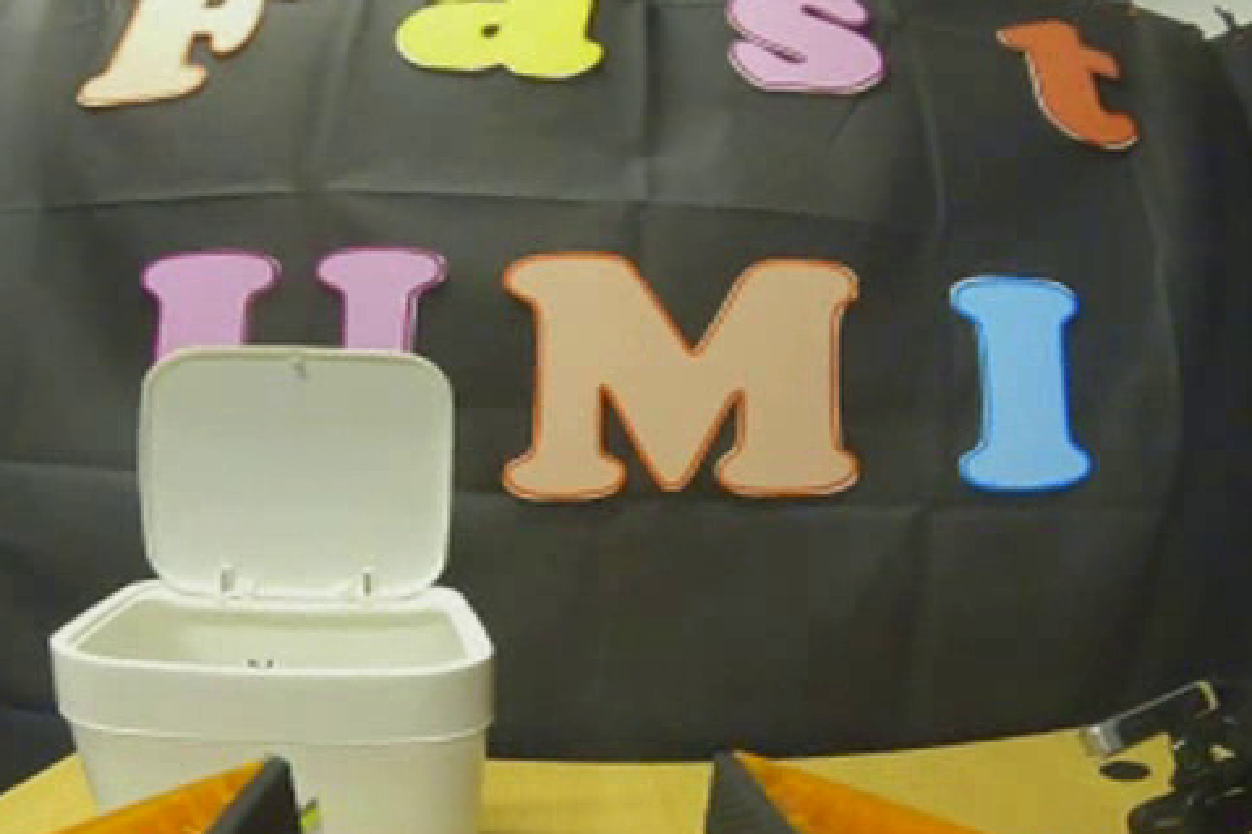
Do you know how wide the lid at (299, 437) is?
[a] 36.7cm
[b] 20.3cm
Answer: [b] 20.3cm
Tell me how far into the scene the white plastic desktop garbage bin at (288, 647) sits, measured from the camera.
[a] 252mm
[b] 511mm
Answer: [b] 511mm
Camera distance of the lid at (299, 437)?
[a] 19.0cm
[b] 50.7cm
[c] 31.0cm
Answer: [b] 50.7cm
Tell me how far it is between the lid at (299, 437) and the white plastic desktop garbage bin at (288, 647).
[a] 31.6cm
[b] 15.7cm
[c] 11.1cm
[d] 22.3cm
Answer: [b] 15.7cm
